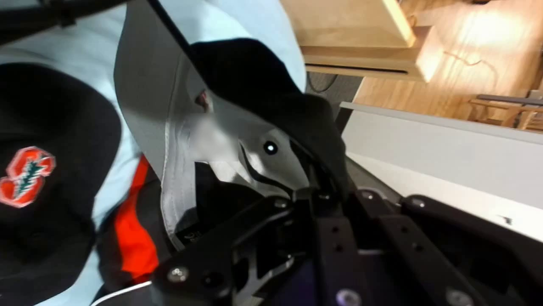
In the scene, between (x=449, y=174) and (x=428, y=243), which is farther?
(x=449, y=174)

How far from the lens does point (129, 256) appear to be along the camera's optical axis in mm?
394

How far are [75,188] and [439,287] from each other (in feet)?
1.23

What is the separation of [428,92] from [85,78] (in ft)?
10.52

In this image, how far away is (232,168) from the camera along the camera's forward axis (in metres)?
0.19

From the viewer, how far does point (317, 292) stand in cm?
7.7

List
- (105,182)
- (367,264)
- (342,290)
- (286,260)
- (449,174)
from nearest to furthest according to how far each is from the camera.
(342,290)
(367,264)
(286,260)
(105,182)
(449,174)

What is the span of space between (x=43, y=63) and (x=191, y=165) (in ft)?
0.83

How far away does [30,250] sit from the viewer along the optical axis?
12.30 inches

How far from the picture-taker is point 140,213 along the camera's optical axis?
0.39 metres

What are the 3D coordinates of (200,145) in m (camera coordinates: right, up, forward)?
(-0.043, 0.005, 0.187)

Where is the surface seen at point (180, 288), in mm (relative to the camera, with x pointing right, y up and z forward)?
(-24, -35, 81)

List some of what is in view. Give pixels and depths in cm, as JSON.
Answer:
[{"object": "red badge", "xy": [27, 178], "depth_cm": 29.9}]

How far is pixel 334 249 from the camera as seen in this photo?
0.294 feet

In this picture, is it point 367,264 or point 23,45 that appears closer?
point 367,264

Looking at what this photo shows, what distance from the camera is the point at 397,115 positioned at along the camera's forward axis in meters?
1.94

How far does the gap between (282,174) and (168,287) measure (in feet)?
0.36

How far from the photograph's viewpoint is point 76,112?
0.34 m
